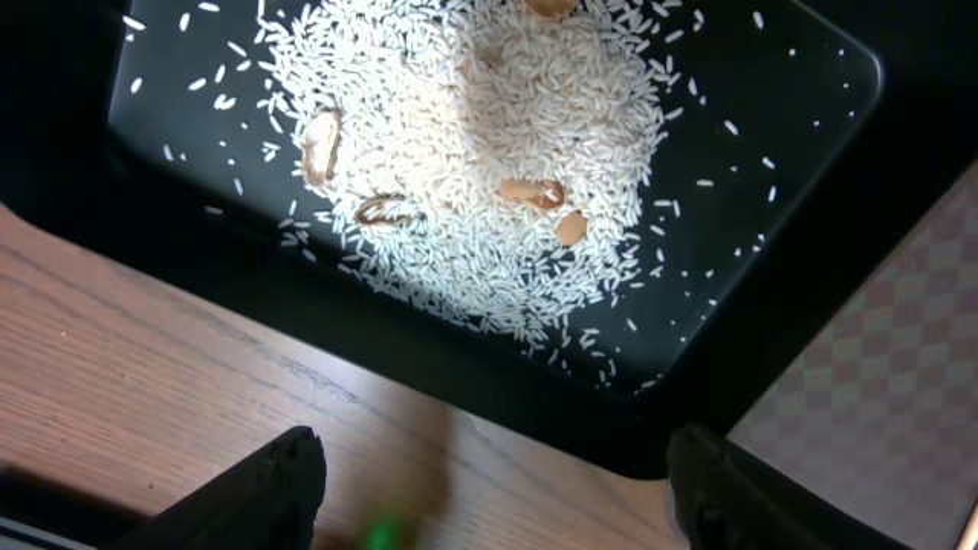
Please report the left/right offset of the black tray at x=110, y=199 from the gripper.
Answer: left by 14.0 centimeters
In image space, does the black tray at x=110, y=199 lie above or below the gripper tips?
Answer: above
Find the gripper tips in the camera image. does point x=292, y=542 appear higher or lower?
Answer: lower
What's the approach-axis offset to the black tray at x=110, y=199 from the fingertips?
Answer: 10.4 centimeters
